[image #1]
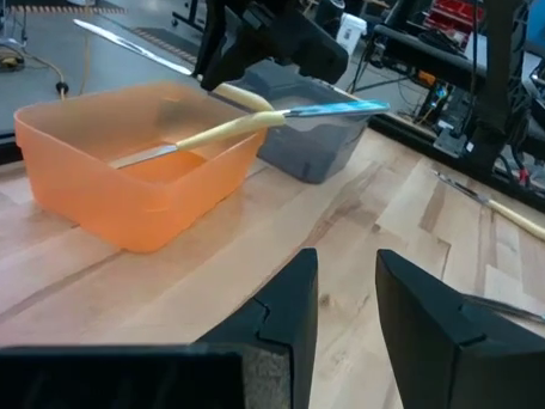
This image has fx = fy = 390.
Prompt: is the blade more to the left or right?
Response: Right

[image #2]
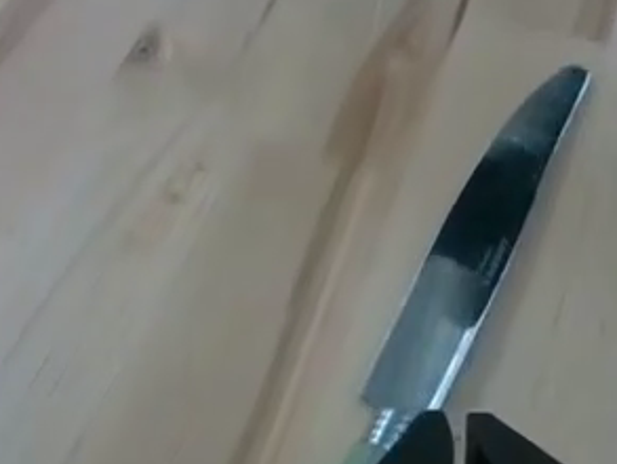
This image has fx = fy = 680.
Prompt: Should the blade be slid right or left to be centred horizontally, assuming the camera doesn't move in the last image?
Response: Left

